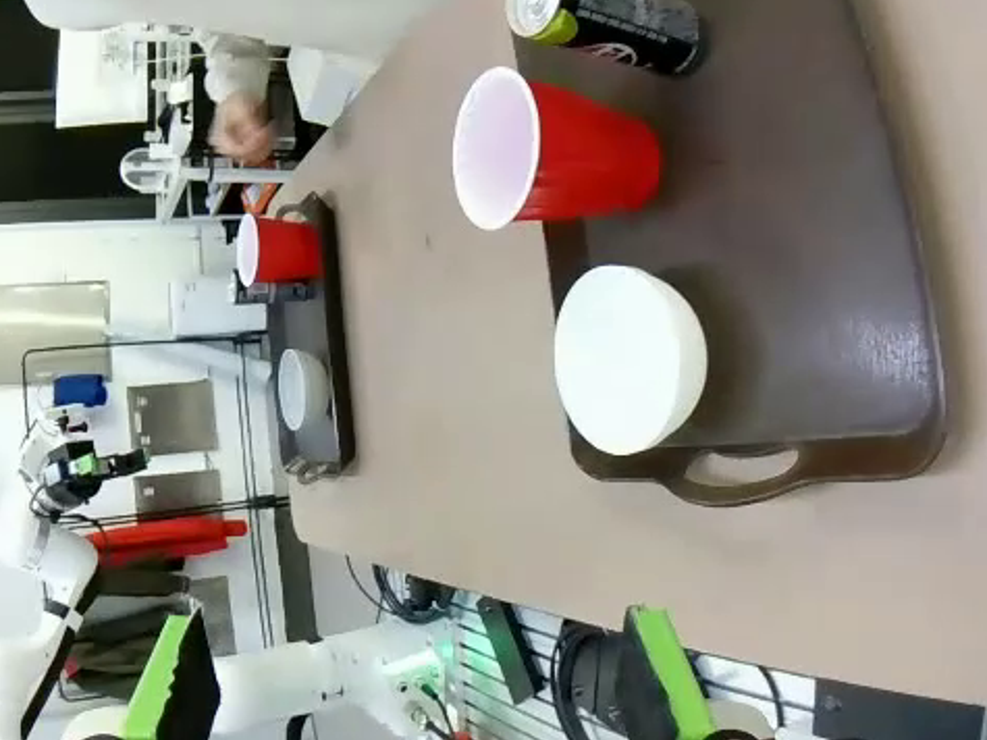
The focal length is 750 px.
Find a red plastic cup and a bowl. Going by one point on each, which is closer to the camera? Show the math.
Red plastic cup: at (543, 150), depth ~ 39.0 cm
Bowl: at (630, 346), depth ~ 43.0 cm
Compare the depths: 39.0 < 43.0
Answer: red plastic cup
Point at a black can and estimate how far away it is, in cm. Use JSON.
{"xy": [566, 3], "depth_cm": 35.5}
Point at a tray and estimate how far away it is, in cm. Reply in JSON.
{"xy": [778, 223], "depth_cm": 37.2}
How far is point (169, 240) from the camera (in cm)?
455.4
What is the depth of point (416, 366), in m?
0.797
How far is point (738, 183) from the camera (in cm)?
39.4
